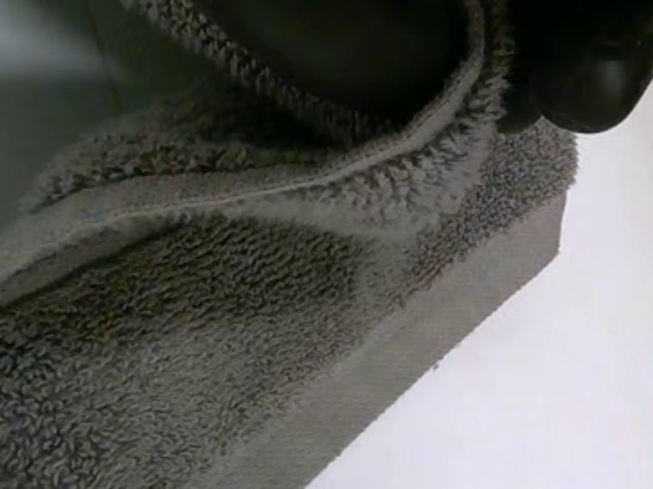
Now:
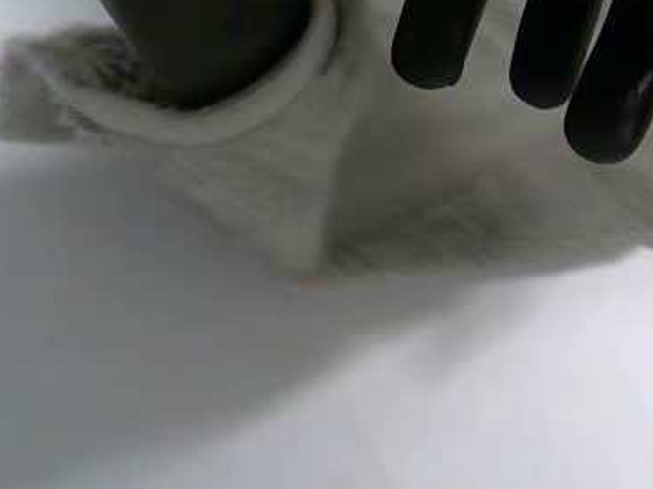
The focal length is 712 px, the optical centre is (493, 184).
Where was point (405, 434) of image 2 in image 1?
out of view
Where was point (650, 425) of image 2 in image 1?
out of view
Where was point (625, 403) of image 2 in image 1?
out of view
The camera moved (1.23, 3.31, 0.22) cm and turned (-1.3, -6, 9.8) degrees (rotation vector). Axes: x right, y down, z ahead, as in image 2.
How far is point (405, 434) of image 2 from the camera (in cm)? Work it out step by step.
Same point in image 1: out of view, so can't triangulate
Estimated depth: about 17.3 cm
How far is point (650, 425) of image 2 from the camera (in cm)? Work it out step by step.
Same point in image 1: out of view, so can't triangulate
Estimated depth: about 23.8 cm
